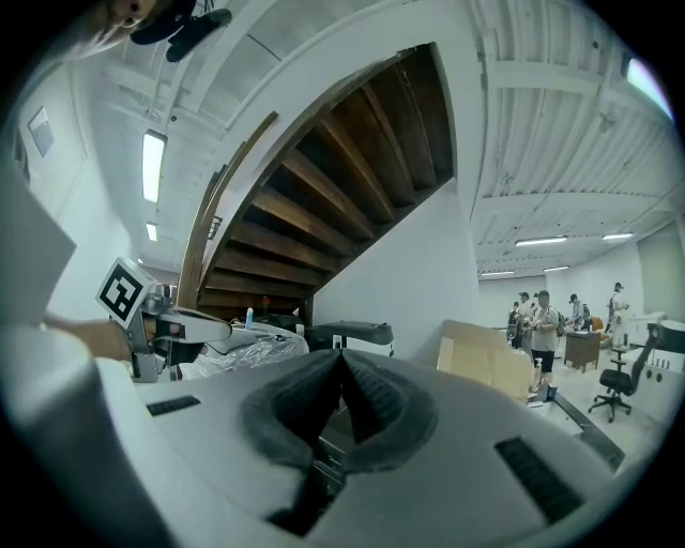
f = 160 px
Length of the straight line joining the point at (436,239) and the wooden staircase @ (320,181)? roughly 1.15 m
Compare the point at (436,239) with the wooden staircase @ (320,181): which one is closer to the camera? the wooden staircase @ (320,181)
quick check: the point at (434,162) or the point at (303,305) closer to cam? the point at (434,162)
